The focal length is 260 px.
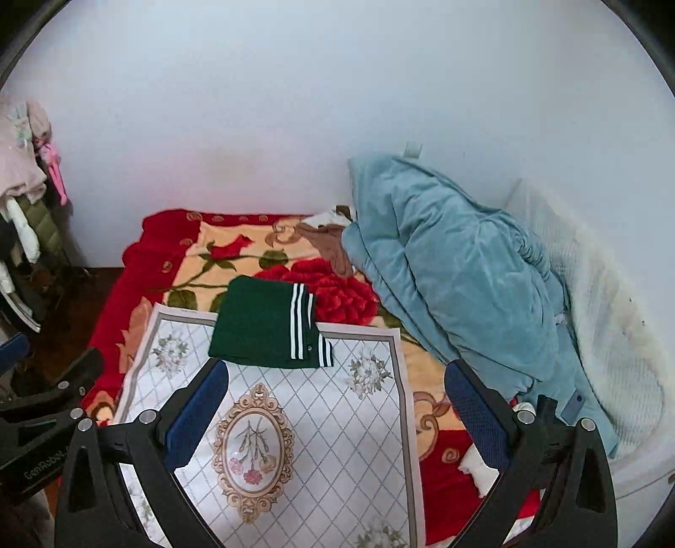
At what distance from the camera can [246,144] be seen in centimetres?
97.0

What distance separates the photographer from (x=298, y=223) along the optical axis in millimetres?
1181

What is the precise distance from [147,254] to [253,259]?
1.647 feet

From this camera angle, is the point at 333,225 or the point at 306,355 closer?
the point at 306,355

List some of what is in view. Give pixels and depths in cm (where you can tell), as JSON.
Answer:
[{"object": "bundled light blue quilt", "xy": [456, 270], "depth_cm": 66.2}, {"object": "white blanket", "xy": [612, 329]}, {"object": "mat", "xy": [321, 422], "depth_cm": 62.6}]

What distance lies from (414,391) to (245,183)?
1.11 meters

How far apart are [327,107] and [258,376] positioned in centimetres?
103.8

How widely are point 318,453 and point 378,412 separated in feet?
0.68

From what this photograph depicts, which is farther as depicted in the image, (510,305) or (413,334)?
(413,334)

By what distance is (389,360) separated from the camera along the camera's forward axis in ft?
2.52

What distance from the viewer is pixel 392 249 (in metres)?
0.88

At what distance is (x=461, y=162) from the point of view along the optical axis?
1.10m

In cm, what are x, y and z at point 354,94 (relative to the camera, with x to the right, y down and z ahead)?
(8.0, -78.9, 85.8)

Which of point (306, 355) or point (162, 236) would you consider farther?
point (162, 236)

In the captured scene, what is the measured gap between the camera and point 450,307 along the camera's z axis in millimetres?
668

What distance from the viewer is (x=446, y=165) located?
111.5cm

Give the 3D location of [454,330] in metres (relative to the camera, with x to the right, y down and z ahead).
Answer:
(0.334, 0.127, 0.663)

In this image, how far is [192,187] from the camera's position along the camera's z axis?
1072 millimetres
